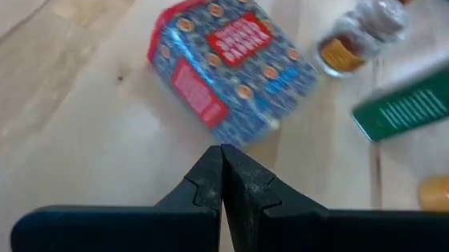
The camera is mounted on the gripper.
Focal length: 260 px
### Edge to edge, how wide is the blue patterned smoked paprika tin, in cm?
7.8 centimeters.

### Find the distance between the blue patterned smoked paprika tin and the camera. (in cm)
13.2 centimeters.

